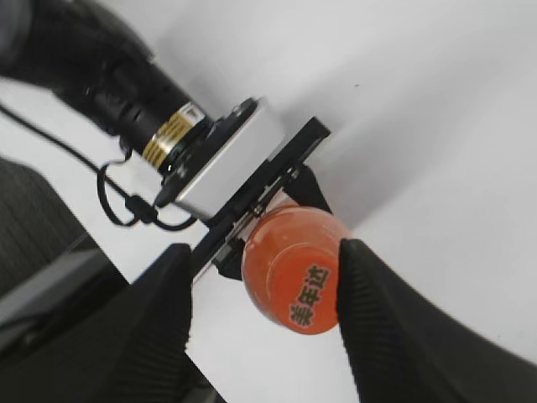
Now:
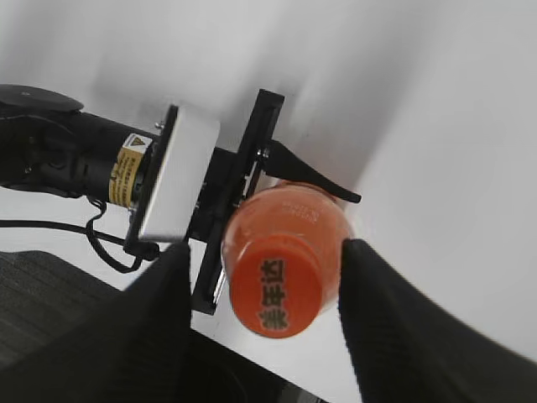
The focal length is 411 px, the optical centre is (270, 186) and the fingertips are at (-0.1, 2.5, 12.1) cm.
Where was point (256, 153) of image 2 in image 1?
[286, 170]
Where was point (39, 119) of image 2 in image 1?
[122, 52]
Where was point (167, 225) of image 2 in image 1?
[203, 201]
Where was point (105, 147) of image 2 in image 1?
[163, 104]
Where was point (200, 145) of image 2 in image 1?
[261, 146]
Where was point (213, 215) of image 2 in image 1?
[231, 209]
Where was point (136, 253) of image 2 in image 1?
[138, 212]
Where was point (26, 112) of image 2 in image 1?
[117, 42]
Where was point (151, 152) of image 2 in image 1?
[207, 129]
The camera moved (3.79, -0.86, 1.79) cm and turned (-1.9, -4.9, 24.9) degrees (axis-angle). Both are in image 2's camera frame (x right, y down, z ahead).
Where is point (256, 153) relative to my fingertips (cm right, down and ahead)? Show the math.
Match in image 1: (286, 170)
Lens distortion: small
Corrected for the turn = (286, 170) rotated by (1.9, 4.9, -24.9) degrees = (309, 144)
Disparity in x = 309 - 256 = 53 px
Pixels from centre = 309 - 270 = 39 px
Depth = (focal length * move right - pixels from centre * move ahead) / disparity = (411 * 3.79 - 39 * 1.79) / 53 = (1557.69 - 69.81) / 53 = 1487.88 / 53 = 28.1 cm
Right of the camera = (x - centre x) * depth / focal length = (256 - 270) * 28.1 / 411 = -1.0 cm
Down from the camera = (y - centre y) * depth / focal length = (153 - 186) * 28.1 / 411 = -2.3 cm
From the fingertips = (right, down, depth) - fingertips = (-1.0, -2.3, 28.1) - (-0.1, 2.5, 12.1) = (-0.9, -4.8, 16.0) cm
Would the fingertips close on that exact spot? no
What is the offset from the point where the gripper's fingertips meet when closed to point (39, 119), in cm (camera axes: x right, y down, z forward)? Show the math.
Match in image 1: (122, 52)
Lens distortion: small
Corrected for the turn = (122, 52) rotated by (1.9, 4.9, -24.9) degrees = (115, 108)
Disparity in x = 115 - 39 = 76 px
Pixels from centre = 115 - 270 = -155 px
Depth = (focal length * move right - pixels from centre * move ahead) / disparity = (411 * 3.79 - (-155) * 1.79) / 76 = (1557.69 - (-277.45)) / 76 = 1835.14 / 76 = 24.1 cm
Right of the camera = (x - centre x) * depth / focal length = (39 - 270) * 24.1 / 411 = -13.5 cm
Down from the camera = (y - centre y) * depth / focal length = (119 - 186) * 24.1 / 411 = -3.9 cm
From the fingertips = (right, down, depth) - fingertips = (-13.5, -3.9, 24.1) - (-0.1, 2.5, 12.1) = (-13.4, -6.4, 12.0) cm
Would the fingertips close on that exact spot? no
